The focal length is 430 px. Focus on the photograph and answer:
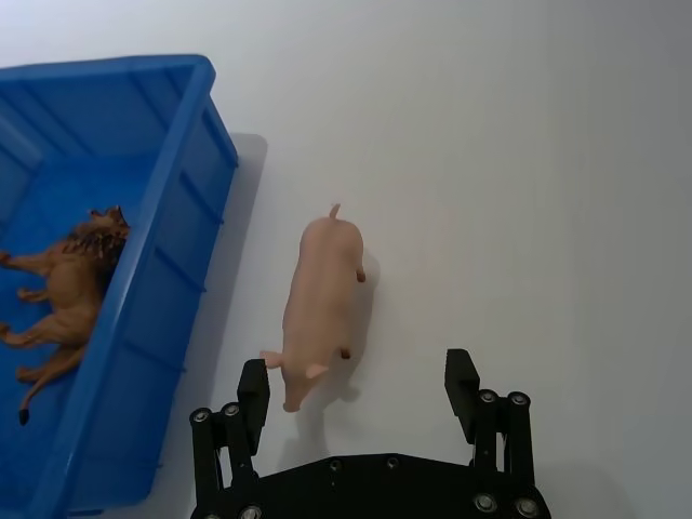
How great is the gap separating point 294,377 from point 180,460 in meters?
0.084

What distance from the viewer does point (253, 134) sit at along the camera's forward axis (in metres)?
0.312

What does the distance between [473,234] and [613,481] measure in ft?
0.444

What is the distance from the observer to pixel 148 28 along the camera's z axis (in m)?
0.402

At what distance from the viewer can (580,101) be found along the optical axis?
284mm

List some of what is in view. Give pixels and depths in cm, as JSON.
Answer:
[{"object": "brown doll", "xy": [65, 290], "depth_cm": 22.7}, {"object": "box", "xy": [174, 231], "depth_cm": 21.8}, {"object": "pig", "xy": [321, 304], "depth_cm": 18.7}]

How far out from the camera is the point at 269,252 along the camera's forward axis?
0.262 m

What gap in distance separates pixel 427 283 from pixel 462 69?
17.7 centimetres

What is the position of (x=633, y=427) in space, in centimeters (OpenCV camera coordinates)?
(13.0, 7.6, 19.0)

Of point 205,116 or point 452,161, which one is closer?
point 205,116

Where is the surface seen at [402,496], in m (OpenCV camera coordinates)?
(0.014, 0.057, 0.101)

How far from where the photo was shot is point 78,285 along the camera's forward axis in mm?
229

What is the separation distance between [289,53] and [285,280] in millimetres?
210

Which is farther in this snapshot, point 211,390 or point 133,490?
point 211,390

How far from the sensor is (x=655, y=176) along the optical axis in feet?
0.815

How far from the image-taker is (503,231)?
0.806 ft

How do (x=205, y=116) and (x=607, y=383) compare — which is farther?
(x=205, y=116)

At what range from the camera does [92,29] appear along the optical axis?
41.6cm
